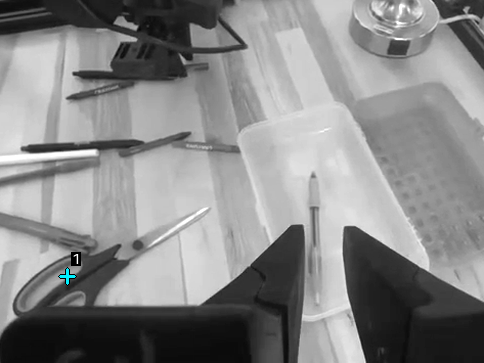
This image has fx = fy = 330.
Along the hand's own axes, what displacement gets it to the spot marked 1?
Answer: Left 23.5 cm / down 14.6 cm / forward 17.6 cm
